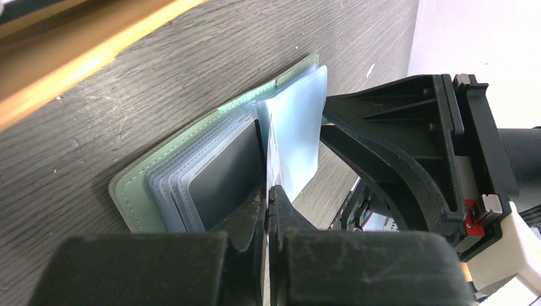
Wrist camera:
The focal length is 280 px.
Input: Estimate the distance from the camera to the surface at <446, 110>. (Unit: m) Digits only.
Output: 0.157
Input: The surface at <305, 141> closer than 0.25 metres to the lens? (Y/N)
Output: Y
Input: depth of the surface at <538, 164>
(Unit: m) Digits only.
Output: 0.142
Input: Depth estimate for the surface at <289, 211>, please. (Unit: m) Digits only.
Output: 0.098
